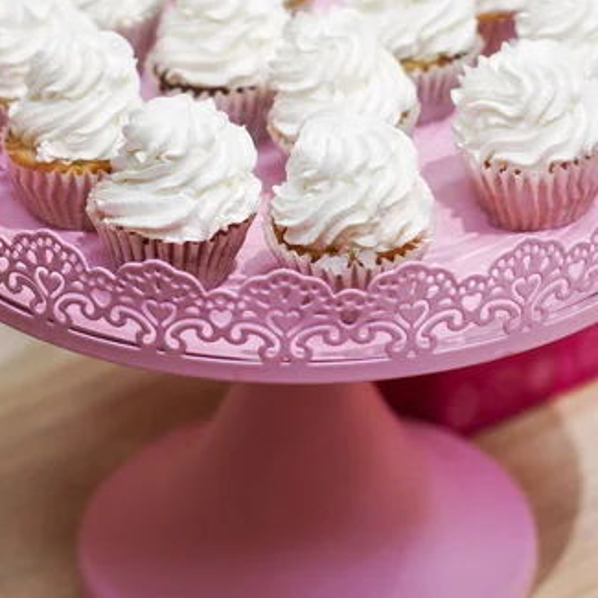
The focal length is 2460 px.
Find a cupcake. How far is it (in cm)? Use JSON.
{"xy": [179, 190], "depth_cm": 86.6}
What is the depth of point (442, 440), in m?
1.080
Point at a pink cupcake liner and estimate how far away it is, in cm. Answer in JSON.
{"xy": [173, 253], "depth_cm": 86.6}
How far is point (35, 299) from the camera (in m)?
0.848
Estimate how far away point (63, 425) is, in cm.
111.2
